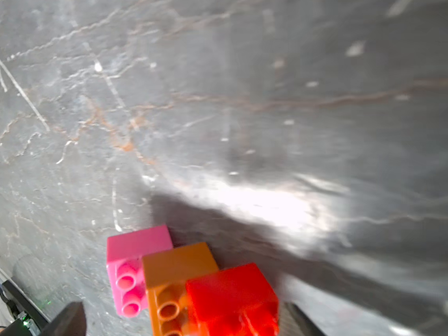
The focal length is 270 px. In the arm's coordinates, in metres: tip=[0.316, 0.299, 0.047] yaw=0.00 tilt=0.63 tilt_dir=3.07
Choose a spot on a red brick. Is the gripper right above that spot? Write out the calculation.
Red brick: at (231, 295)
Spot straight below the gripper: (199, 298)
Gap right in the image ≈ 0.010 m
Gap up in the image ≈ 0.002 m
Image right, in the arm's axes = (cos(yaw), sin(yaw)) = (cos(0.00), sin(0.00)) = (1.000, 0.000)
Image up, in the arm's axes = (-sin(yaw), cos(yaw)) = (0.000, 1.000)
Move = gap right × image right + gap up × image up = 0.010 × (1.000, 0.000) + 0.002 × (0.000, 1.000) = (0.010, 0.002) m
New position = tip + move = (0.316, 0.299) + (0.010, 0.002) = (0.326, 0.301) m
Length of the move = √(0.010² + 0.002²) = 0.010 m
Lined up (within 0.02 m)? 0.010 < 0.02, so yes
